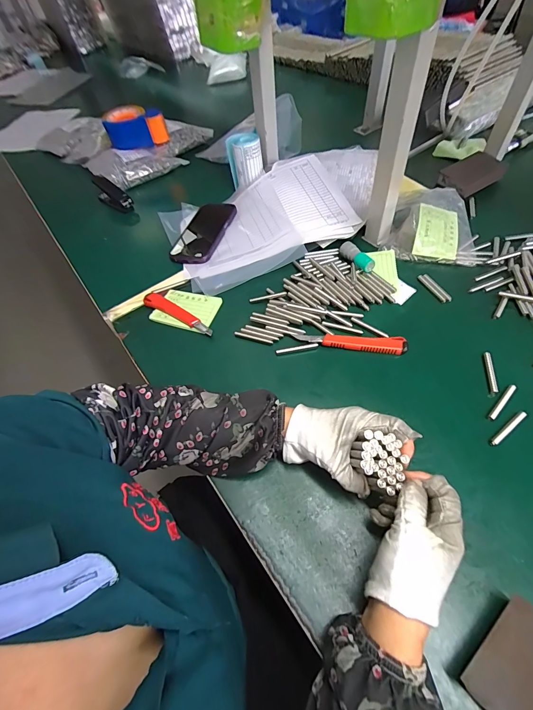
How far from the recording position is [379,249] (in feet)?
1.84

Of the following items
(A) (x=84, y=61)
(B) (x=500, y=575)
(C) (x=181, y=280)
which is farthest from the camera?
(A) (x=84, y=61)

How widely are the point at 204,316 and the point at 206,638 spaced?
382 mm

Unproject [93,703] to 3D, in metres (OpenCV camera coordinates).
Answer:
(-0.087, 0.175, 0.166)

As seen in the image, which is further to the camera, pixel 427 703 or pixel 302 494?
pixel 302 494

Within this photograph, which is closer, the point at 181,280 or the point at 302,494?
the point at 302,494

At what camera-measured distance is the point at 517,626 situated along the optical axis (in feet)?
0.85

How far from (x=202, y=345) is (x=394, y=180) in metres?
0.38

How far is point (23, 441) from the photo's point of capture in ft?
0.75

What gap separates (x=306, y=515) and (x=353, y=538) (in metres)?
0.05

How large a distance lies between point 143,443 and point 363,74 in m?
1.23

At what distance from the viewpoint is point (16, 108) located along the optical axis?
1.31 meters

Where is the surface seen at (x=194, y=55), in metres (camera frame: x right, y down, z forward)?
(-0.307, -1.275, 1.408)

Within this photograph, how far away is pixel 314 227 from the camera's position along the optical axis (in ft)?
1.88

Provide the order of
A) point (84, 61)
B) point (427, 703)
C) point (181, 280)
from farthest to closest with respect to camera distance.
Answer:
point (84, 61), point (181, 280), point (427, 703)

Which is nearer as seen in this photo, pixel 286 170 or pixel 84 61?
pixel 286 170

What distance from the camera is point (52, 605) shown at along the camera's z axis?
0.17 m

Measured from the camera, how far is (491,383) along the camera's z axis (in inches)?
16.05

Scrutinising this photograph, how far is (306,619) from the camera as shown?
0.966 ft

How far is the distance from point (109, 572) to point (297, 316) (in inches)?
14.75

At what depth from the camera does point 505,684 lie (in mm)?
239

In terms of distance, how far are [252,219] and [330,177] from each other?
18.0 centimetres

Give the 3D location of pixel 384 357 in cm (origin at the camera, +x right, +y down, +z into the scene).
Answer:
(15.8, 0.3, 44.3)
